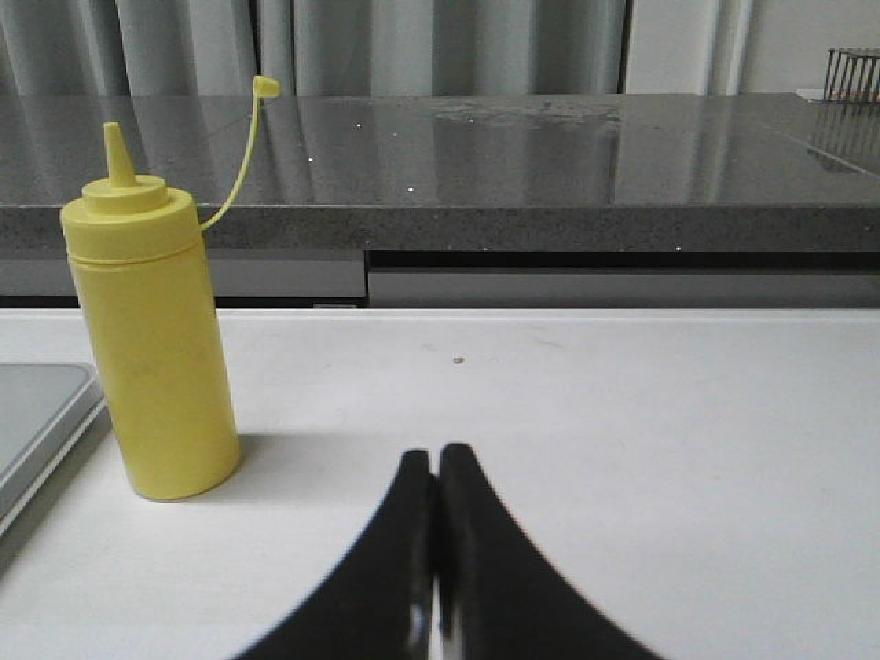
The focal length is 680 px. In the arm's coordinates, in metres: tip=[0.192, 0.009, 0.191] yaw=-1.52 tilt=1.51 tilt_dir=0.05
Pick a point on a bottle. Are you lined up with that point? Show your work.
Bottle: at (153, 351)
Going straight down, the gripper lands: below the picture
Offset right in the picture: about -0.147 m
Offset up in the picture: about 0.204 m
Picture right, in the arm's axes = (cos(yaw), sin(yaw)) = (cos(-1.52), sin(-1.52)) = (0.051, -0.999)
Picture up, in the arm's axes = (-sin(yaw), cos(yaw)) = (0.999, 0.051)
Move = offset right * picture right + offset up * picture up = -0.147 * (0.051, -0.999) + 0.204 * (0.999, 0.051) = (0.196, 0.157) m
Goal = tip + move = (0.192, 0.009) + (0.196, 0.157) = (0.388, 0.166) m
Distance to move = sqrt(0.196^2 + 0.157^2) = 0.251 m
Lined up (within 0.02 m)? 0.251 >= 0.02, so no
